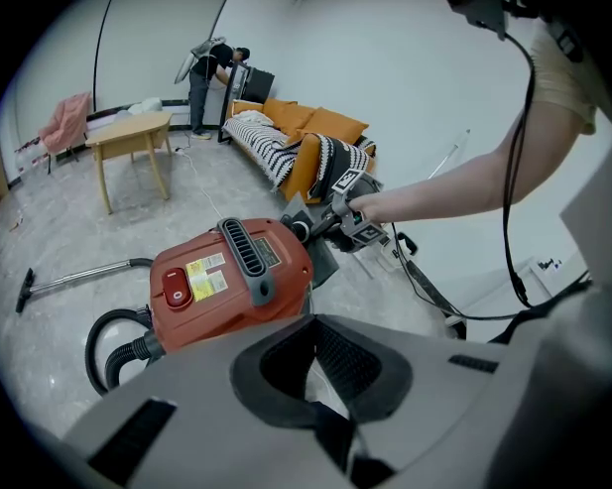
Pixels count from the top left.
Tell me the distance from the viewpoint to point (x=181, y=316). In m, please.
0.145 m.
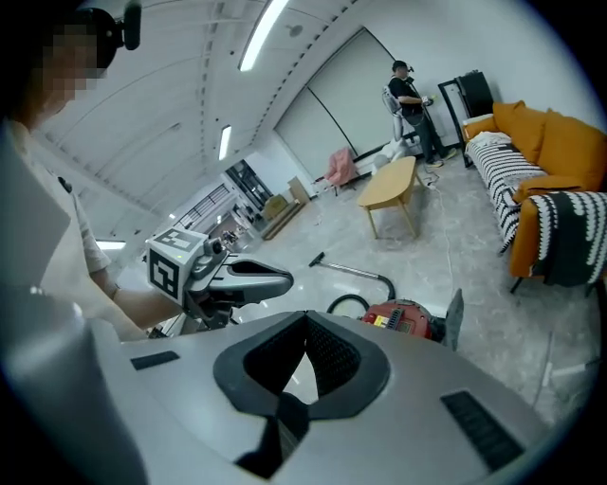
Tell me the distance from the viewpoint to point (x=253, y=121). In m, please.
3.049 m.
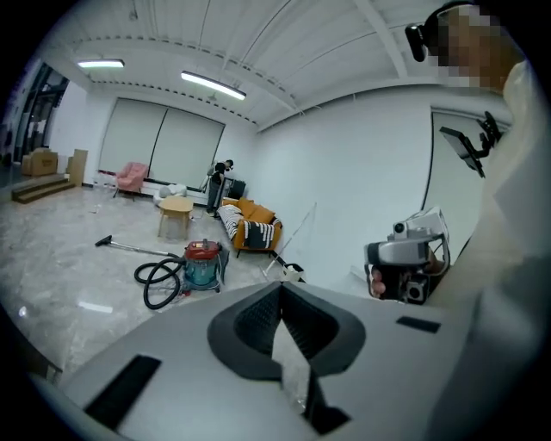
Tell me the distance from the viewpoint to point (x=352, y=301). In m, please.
0.066 m.
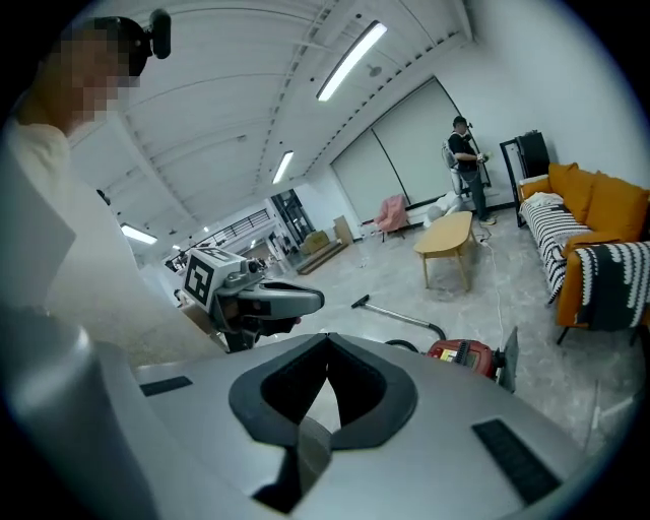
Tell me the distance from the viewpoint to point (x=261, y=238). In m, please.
5.803 m.
